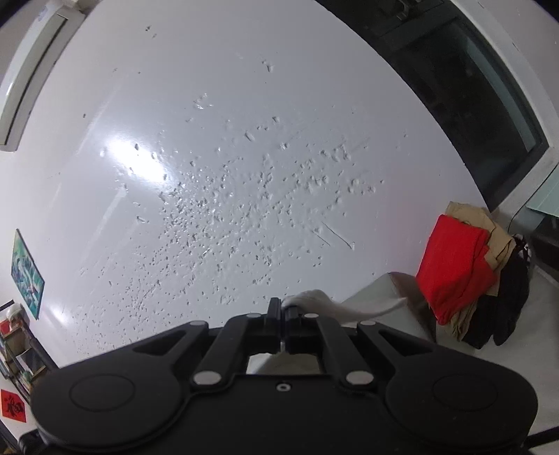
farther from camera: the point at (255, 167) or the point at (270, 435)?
the point at (255, 167)

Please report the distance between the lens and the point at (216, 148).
approx. 0.644 m

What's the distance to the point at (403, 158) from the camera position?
approx. 0.576 m

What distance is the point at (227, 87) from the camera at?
approx. 0.598 m

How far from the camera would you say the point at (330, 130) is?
approx. 0.594 m

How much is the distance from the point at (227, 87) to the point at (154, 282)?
approx. 0.633 m

